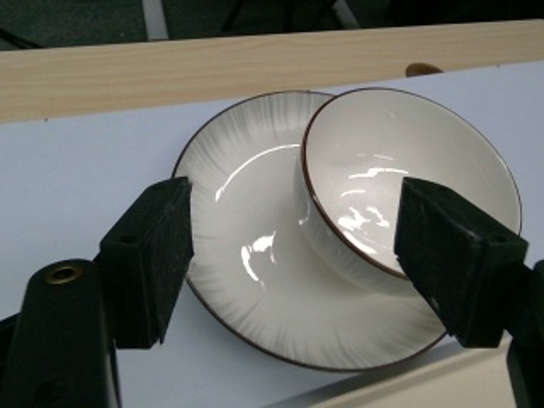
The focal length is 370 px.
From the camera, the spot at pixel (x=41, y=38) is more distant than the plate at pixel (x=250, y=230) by 98.7 centimetres.
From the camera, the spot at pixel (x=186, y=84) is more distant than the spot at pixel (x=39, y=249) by 11.5 centimetres.
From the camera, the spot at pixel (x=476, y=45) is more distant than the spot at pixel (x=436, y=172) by 20.4 centimetres.
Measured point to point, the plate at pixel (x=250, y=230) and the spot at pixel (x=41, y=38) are 136.5 centimetres apart.
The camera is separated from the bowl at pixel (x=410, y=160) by 22.5 centimetres.
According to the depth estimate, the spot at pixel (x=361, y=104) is 20.7 centimetres from the camera.
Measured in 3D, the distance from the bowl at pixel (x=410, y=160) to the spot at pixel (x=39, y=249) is 22.2 centimetres.
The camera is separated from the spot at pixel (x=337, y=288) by 21.6 centimetres.
